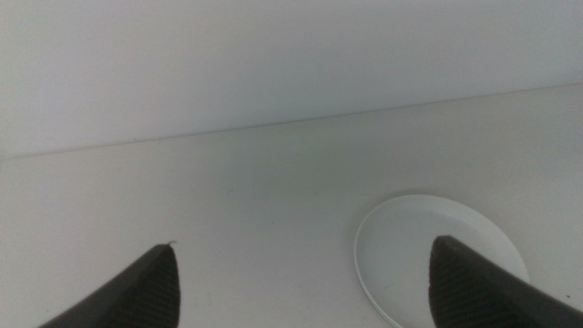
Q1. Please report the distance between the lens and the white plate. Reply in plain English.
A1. The white plate sits 48.8 cm from the camera.

